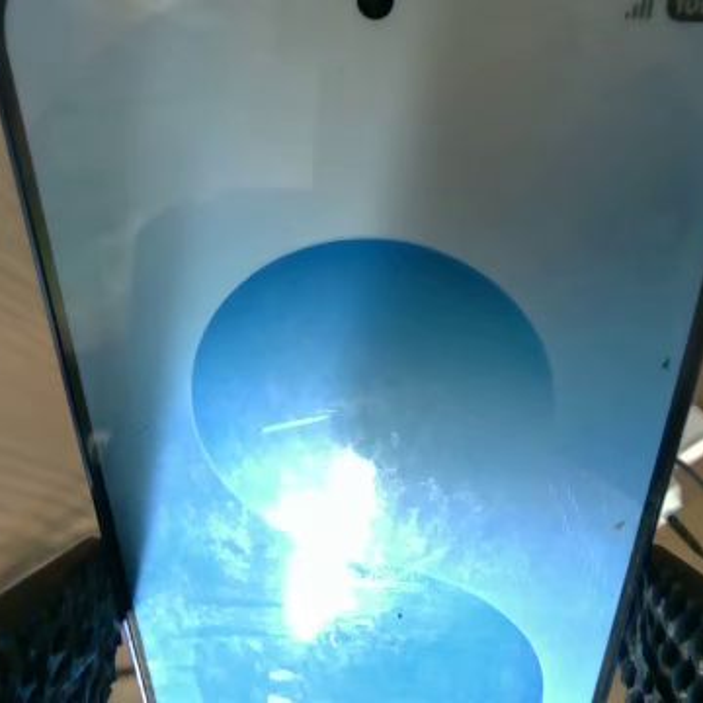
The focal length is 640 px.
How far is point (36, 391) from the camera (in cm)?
19.6
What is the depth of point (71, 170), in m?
0.066
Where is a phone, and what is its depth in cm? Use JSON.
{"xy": [385, 204], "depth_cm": 6.6}
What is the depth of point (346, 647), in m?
0.096
